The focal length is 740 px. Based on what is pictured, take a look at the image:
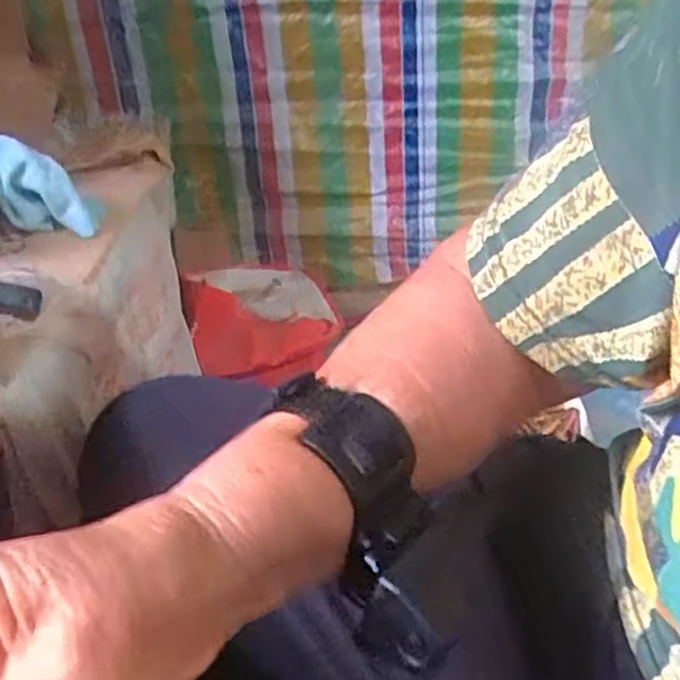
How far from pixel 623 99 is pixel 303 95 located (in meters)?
1.051

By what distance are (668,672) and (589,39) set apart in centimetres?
113.2

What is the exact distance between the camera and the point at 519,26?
1148 millimetres

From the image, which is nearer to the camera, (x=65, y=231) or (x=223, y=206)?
(x=65, y=231)

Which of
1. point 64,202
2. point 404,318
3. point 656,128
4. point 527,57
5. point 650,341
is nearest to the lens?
point 656,128

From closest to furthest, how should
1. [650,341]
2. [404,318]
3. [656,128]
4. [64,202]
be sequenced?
[656,128] → [650,341] → [404,318] → [64,202]

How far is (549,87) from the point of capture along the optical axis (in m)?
1.195

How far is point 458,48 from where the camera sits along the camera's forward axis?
3.804 ft

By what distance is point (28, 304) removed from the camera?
513mm

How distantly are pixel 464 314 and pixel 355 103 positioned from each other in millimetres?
987

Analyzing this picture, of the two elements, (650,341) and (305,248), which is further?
(305,248)

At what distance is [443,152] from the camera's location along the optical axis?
4.070 feet

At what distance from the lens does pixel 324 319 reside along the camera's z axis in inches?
50.69

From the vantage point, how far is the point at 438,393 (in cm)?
28.2

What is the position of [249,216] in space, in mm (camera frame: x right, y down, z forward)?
(-155, -212, 1255)

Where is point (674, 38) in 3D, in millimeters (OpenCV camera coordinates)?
(107, -97, 234)

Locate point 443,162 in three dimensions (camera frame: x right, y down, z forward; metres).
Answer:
(0.177, -0.305, 1.255)

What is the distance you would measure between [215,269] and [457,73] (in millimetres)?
509

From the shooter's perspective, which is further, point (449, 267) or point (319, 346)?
point (319, 346)

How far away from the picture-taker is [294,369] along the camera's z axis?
1263 millimetres

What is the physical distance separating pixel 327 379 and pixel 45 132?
765mm

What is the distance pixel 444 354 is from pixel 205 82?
3.536 ft

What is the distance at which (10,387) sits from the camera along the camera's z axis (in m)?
0.466
